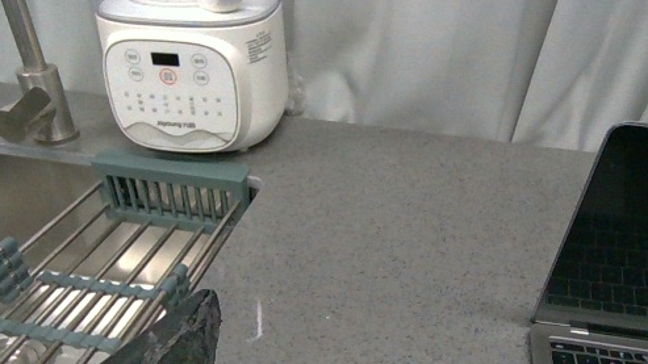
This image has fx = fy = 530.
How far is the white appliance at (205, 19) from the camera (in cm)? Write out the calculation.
Real span ≈ 20.1 cm
Opposite edges: (101, 32), (281, 11)
Span in the image = √((281 − 101)² + (32 − 11)²) = 181 px
Depth = focal length × real span / span in the image = 530 × 20.1 / 181 = 58.9 cm
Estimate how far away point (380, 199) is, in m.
0.601
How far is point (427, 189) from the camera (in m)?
0.626
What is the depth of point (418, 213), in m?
0.581
